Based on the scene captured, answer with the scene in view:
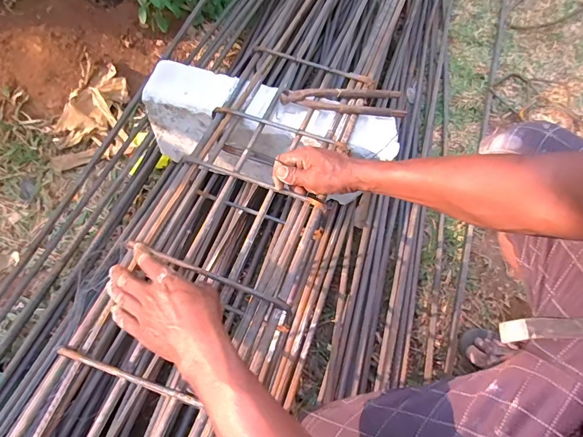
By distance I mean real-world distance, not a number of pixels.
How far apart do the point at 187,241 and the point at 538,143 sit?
64.6cm

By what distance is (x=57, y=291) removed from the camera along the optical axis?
2.740ft

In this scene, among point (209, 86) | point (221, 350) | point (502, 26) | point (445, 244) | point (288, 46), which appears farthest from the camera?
point (502, 26)

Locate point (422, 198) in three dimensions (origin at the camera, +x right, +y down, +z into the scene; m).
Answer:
(0.161, -0.024, 0.458)

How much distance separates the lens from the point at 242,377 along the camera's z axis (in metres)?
0.34

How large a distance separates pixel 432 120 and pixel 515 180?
756 mm

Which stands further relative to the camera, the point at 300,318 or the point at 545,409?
the point at 300,318

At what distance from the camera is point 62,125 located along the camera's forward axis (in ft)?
3.32

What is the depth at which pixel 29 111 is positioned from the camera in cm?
106.3

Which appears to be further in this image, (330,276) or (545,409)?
(330,276)

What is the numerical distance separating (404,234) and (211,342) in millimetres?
587

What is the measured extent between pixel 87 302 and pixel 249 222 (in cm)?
33.6

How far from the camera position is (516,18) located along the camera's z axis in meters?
1.33

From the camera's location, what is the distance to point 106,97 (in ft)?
3.51

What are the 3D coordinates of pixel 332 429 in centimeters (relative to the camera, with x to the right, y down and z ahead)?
(4.8, 24.7, 43.7)

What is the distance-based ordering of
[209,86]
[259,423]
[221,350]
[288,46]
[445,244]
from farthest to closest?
[288,46] > [445,244] > [209,86] > [221,350] > [259,423]

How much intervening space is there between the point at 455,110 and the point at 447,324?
2.112 feet

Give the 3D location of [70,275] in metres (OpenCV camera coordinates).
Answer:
(-0.510, 0.130, 0.861)

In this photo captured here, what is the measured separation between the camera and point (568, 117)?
3.526ft

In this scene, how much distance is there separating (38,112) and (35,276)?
0.50m

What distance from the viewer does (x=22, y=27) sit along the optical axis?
1.14 metres

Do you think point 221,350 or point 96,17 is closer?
point 221,350

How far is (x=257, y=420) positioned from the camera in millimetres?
310
